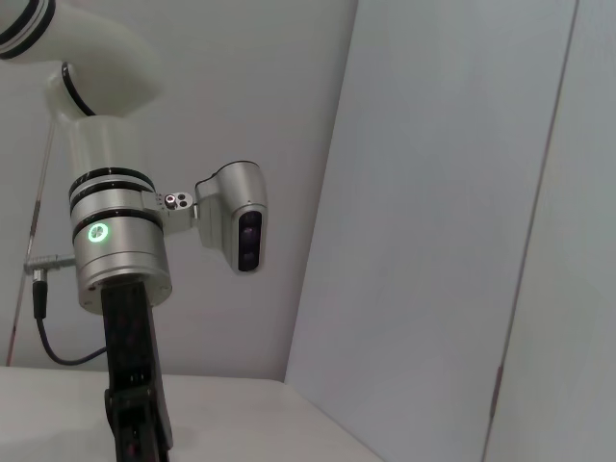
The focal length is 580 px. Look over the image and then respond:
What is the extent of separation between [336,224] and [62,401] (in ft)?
1.304

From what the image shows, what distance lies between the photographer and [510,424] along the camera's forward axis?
511mm

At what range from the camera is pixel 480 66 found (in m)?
0.602

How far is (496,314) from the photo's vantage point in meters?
0.540

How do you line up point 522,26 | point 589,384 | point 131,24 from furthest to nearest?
point 131,24 → point 522,26 → point 589,384

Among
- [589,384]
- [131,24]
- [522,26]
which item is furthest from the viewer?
[131,24]

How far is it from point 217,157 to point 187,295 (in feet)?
0.634

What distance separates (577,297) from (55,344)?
0.591 meters

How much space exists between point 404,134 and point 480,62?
0.128m

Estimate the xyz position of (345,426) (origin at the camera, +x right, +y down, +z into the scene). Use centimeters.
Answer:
(3.7, 23.7, 71.5)

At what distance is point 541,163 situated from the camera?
0.519 meters

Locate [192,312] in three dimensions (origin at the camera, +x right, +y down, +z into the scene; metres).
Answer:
(-0.167, 0.110, 0.804)

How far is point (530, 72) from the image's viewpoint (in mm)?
542

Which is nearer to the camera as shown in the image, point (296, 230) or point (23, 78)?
point (23, 78)

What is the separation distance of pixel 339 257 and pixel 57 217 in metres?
0.354

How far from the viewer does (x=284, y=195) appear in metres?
0.848

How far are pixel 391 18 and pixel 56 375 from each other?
61.0 centimetres

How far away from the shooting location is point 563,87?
507 millimetres

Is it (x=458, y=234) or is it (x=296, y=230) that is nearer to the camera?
(x=458, y=234)

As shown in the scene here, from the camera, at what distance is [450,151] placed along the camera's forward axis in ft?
2.046

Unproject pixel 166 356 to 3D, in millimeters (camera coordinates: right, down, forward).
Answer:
(-202, 168, 796)

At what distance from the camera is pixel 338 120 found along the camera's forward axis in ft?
2.759
